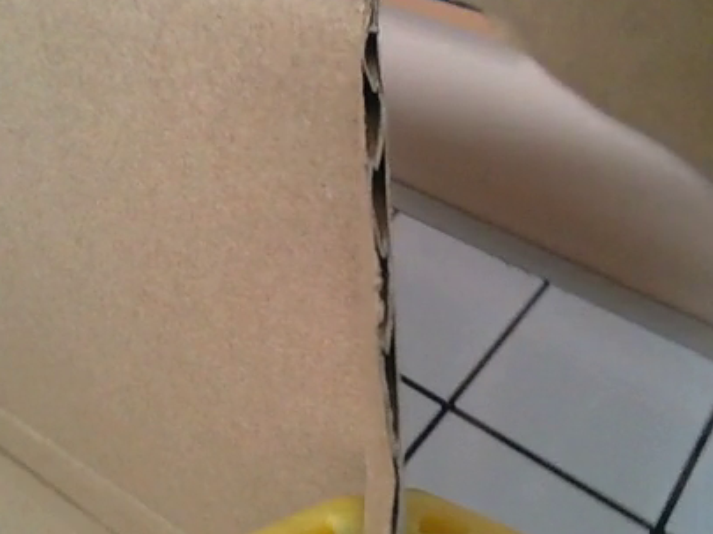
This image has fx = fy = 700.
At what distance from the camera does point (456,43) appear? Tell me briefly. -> Looks like 37.3cm.
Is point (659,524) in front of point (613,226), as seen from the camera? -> yep
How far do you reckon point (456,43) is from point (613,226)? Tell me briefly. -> ~12.9cm
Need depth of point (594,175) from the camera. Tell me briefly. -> 36.2cm.
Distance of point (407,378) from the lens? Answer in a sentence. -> I'd say 33.1cm.
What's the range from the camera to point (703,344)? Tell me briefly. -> 33.9cm from the camera.
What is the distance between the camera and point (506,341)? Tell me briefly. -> Around 34.5cm.
